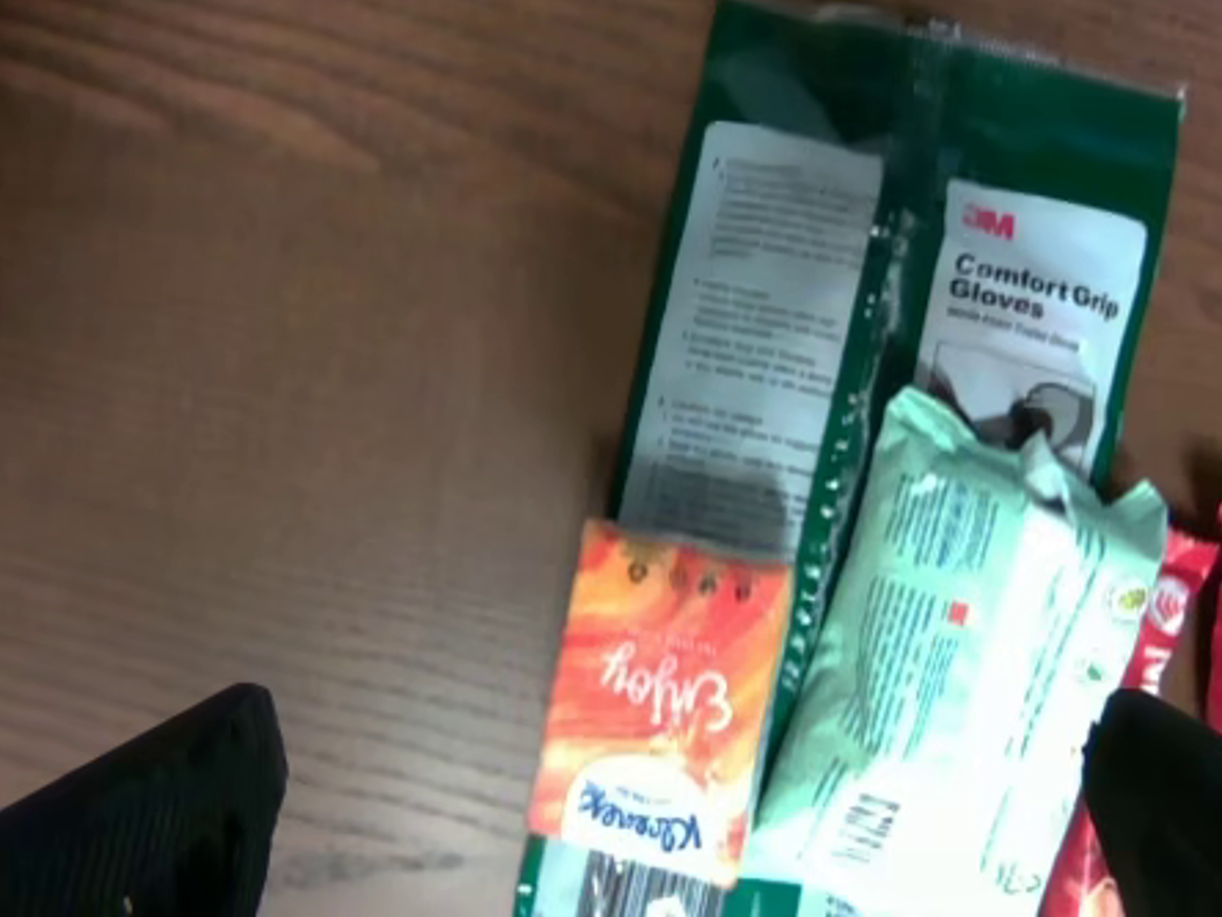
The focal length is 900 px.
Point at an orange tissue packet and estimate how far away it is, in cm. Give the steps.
Location: (675, 631)
Edge pixels: (629, 861), (693, 545)
Apparent size = √((693 − 629)² + (861 − 545)²) = 322 px
Real size ≈ 7.2 cm
Distance = focal length × real size / apparent size = 900 × 7.2 / 322 = 20.1 cm
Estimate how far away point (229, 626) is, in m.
0.24
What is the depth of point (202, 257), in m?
0.24
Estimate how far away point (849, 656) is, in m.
0.21
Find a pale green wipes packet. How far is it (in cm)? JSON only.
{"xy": [997, 571], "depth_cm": 21.1}
